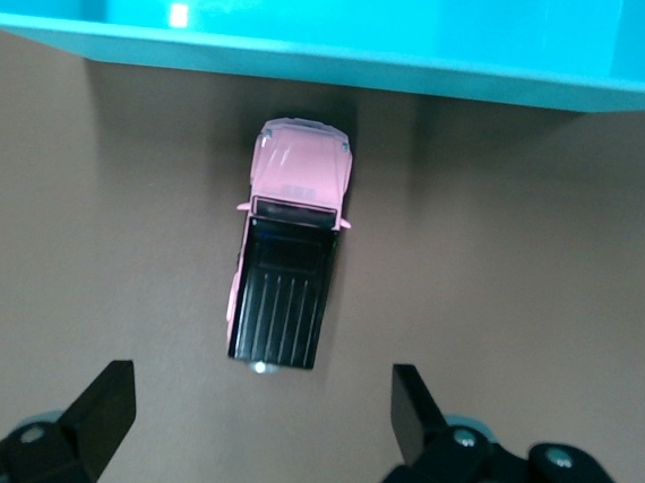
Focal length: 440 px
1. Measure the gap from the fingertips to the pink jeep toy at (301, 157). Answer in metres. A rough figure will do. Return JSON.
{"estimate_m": 0.10}
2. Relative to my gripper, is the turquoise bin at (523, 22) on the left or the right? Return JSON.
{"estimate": "right"}
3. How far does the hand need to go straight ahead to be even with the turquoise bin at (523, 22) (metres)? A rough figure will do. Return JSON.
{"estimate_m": 0.10}
